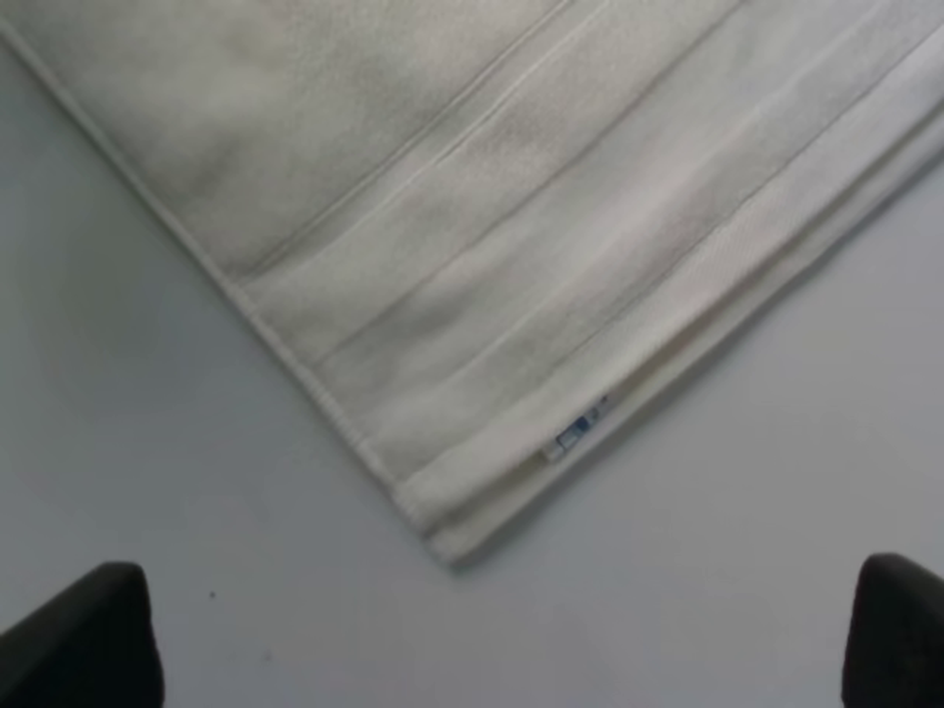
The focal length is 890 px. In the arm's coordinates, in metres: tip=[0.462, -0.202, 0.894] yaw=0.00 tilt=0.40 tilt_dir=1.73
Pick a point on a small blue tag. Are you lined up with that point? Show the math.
Small blue tag: at (574, 434)
Where the gripper would land: (517, 459)
Gap right in the image ≈ 0.019 m
Gap up in the image ≈ 0.008 m
Image right, in the arm's axes = (cos(yaw), sin(yaw)) = (cos(0.00), sin(0.00)) = (1.000, 0.000)
Image up, in the arm's axes = (-sin(yaw), cos(yaw)) = (0.000, 1.000)
Move = gap right × image right + gap up × image up = 0.019 × (1.000, 0.000) + 0.008 × (0.000, 1.000) = (0.019, 0.008) m
Target = tip + move = (0.462, -0.202) + (0.019, 0.008) = (0.481, -0.194) m
Distance to move = √(0.019² + 0.008²) = 0.021 m
Lined up (within 0.02 m)? 0.021 ≥ 0.02, so no
